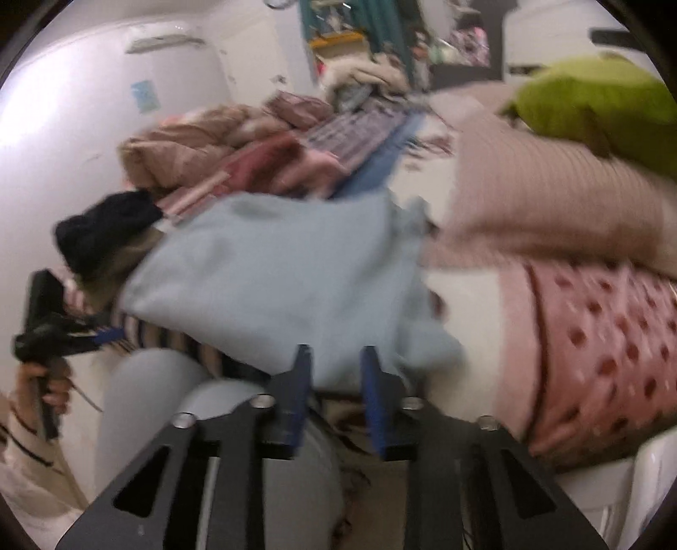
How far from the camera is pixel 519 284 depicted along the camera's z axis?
0.186 metres

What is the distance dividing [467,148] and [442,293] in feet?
1.078

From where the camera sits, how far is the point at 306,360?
105mm

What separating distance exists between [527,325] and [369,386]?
15.1cm

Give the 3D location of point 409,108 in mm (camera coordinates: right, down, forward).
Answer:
(363, -848, 987)

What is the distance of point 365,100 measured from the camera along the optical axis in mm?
1554

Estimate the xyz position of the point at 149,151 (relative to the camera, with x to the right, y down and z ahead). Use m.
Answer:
(-0.605, -0.448, 0.614)

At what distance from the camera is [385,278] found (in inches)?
8.35

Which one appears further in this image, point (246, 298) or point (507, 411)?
point (246, 298)

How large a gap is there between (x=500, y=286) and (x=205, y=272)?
0.282 m

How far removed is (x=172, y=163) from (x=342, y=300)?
875mm

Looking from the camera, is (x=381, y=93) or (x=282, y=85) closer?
(x=381, y=93)

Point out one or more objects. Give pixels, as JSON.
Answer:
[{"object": "pink dotted cloth", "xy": [593, 346]}]

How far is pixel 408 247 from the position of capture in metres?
0.247

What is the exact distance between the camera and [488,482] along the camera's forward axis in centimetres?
4.3

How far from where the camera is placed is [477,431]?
0.061 m

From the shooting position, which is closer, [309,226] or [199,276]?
[199,276]

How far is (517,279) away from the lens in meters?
0.190
